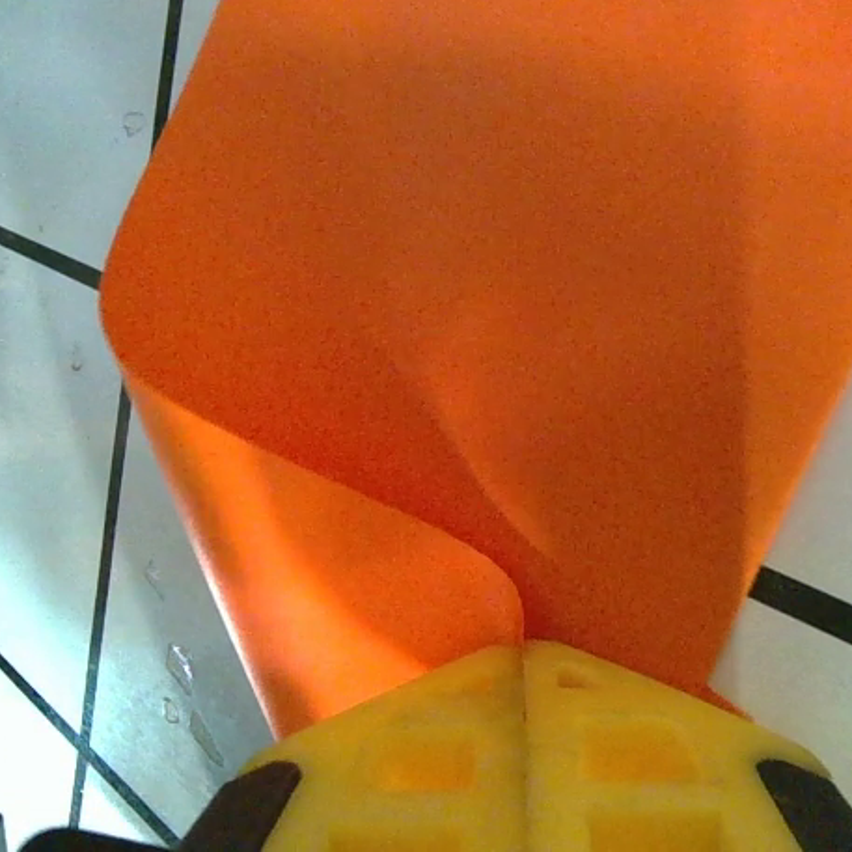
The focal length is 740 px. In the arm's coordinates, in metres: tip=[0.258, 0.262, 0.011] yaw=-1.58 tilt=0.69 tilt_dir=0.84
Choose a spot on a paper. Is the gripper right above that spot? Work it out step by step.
Paper: at (545, 274)
Where the gripper would land: (524, 683)
Gap right in the picture: about 0.006 m
Gap up in the picture: about 0.051 m
Picture right, in the arm's axes = (cos(yaw), sin(yaw)) = (cos(-1.58), sin(-1.58)) = (-0.009, -1.000)
Picture up, in the arm's axes = (-sin(yaw), cos(yaw)) = (1.000, -0.009)
Move = gap right * picture right + gap up * picture up = 0.006 * (-0.009, -1.000) + 0.051 * (1.000, -0.009) = (0.051, -0.006) m
Target = tip + move = (0.258, 0.262) + (0.051, -0.006) = (0.309, 0.256) m
Length of the move = sqrt(0.051^2 + (-0.006)^2) = 0.051 m
Lined up (within 0.02 m)? 0.051 >= 0.02, so no
